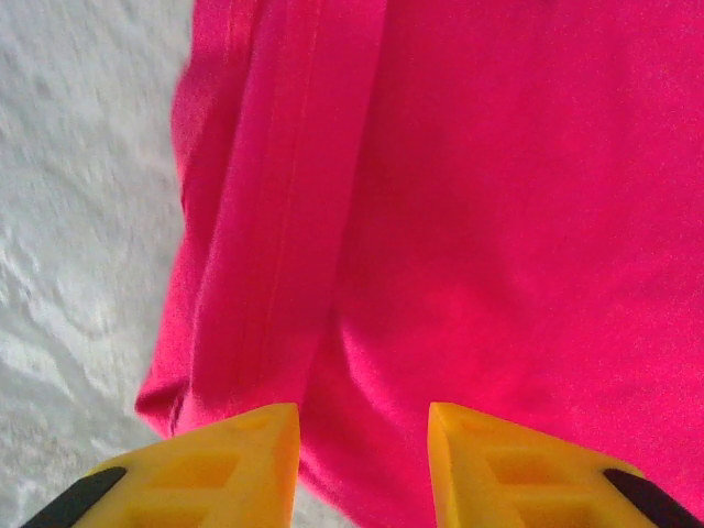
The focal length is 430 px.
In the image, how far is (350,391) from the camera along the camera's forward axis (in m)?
0.128

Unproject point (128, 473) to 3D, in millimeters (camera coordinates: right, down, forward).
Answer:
(-33, 30, 62)

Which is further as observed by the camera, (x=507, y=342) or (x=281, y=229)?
(x=507, y=342)

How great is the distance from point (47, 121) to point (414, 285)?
0.112m

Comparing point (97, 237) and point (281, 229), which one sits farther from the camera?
point (97, 237)

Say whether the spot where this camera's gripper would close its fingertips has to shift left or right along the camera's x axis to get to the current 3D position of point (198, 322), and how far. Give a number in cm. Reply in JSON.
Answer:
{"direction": "left", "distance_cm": 4.1}

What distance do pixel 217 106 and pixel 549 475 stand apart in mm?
107

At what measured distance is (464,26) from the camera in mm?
110

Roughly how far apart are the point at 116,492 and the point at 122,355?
92 millimetres

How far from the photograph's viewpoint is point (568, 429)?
140 millimetres

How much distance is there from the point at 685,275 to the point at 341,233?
10.7 cm

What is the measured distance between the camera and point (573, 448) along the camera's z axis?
0.226 feet

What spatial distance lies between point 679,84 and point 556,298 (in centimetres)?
6.6

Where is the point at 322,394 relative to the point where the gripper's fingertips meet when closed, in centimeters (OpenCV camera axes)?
(-1.1, 0.3, 3.3)

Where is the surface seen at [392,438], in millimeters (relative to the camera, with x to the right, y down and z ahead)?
(11, 53, 132)

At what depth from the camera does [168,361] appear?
0.129 m

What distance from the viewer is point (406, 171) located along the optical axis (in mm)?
119

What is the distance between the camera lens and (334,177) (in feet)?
0.359

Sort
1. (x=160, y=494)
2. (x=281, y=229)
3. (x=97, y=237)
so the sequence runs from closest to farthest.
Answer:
(x=160, y=494), (x=281, y=229), (x=97, y=237)

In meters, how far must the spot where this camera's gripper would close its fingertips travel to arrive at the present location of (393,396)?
0.037

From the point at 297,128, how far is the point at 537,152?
6.7 cm

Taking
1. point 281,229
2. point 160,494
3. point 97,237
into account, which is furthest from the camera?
point 97,237

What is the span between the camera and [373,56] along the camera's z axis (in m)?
0.106

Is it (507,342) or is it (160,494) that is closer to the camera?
(160,494)

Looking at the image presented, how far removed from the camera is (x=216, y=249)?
10.7cm

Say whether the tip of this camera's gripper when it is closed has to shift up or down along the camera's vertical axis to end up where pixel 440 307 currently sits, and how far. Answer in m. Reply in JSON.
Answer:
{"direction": "up", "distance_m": 0.023}

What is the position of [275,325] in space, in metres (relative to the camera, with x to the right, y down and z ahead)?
(-0.021, 0.016, 0.111)
